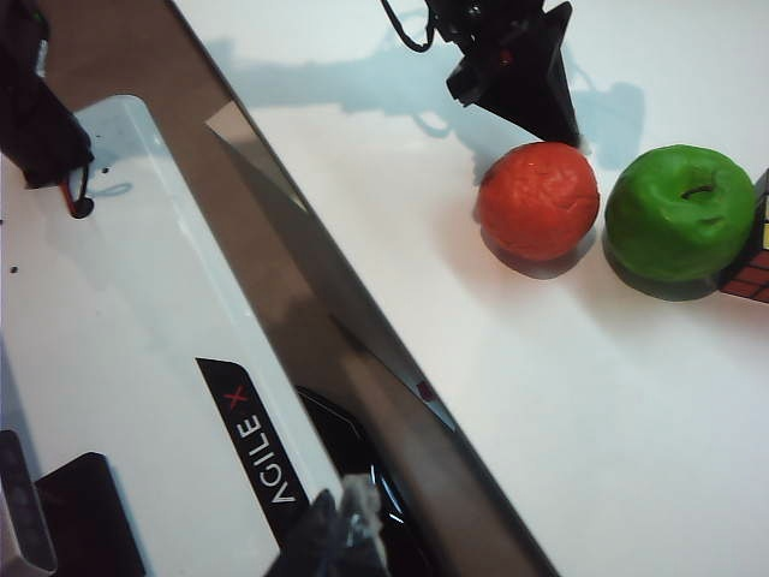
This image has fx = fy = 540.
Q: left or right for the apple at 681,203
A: Hmm, right.
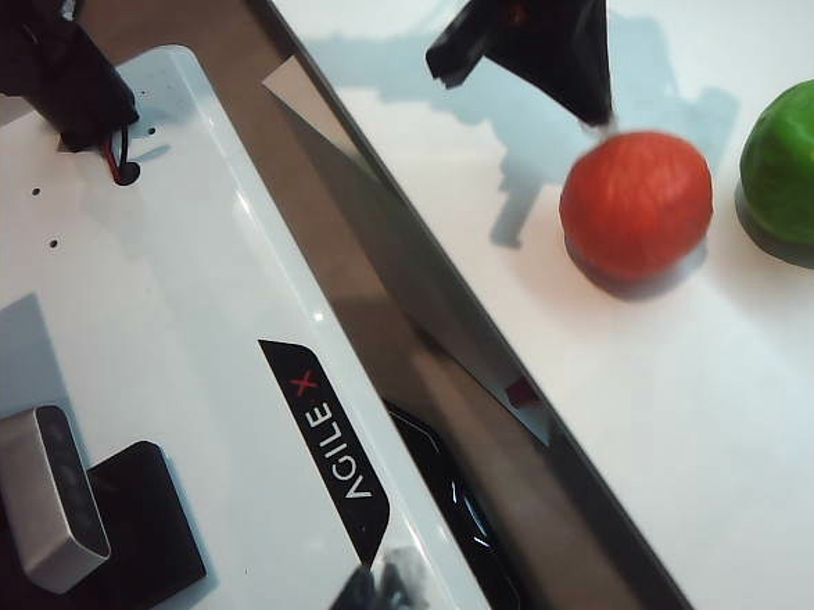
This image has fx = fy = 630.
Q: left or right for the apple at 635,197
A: Hmm, right.
